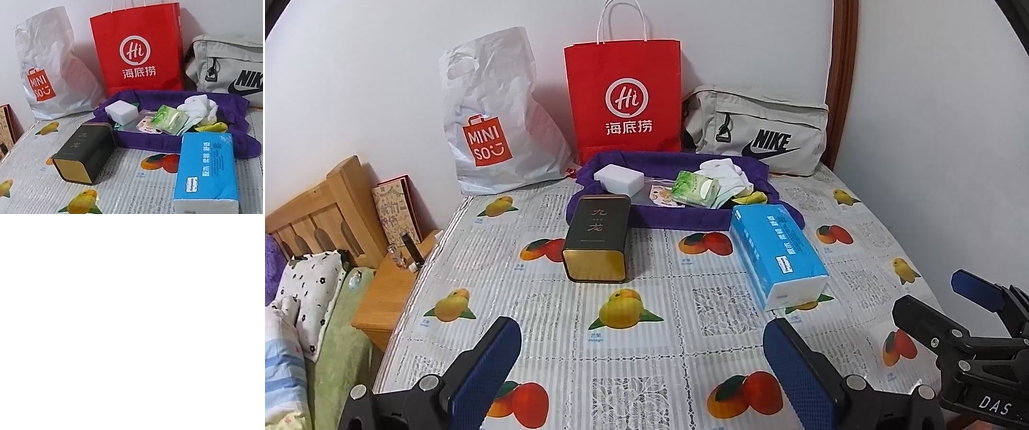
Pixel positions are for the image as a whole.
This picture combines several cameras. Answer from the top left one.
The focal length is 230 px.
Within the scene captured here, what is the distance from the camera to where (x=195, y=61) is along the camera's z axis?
0.623 meters

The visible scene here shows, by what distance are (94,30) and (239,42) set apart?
39.2 cm

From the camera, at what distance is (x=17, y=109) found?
38.37 inches

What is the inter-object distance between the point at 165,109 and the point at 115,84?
233 mm

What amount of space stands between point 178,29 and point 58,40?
1.072 feet

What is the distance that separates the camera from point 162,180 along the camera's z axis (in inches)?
15.23

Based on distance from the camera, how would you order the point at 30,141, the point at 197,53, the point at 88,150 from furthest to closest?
the point at 30,141, the point at 197,53, the point at 88,150

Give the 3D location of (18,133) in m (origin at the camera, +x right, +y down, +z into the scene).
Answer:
(-0.564, 0.097, 1.029)

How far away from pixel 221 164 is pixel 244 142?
113 millimetres

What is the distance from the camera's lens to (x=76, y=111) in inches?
27.06

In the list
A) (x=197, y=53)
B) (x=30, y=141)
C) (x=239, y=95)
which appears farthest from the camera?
(x=30, y=141)

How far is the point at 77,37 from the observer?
76.7 centimetres

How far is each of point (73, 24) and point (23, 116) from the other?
1.589 feet

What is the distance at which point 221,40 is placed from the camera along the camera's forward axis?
0.540 m

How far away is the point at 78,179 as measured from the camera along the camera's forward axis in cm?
42.3

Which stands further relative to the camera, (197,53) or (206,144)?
(197,53)

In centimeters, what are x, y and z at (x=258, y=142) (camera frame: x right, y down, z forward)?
(24.1, 6.1, 38.7)

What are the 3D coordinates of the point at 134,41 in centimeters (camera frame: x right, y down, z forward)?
(0.2, -17.9, 60.9)

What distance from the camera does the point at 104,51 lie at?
0.647m

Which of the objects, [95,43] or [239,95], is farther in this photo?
[95,43]

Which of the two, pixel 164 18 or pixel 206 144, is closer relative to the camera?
pixel 206 144

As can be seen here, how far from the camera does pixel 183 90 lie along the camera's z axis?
0.655 m

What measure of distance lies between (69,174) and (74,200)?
54 mm
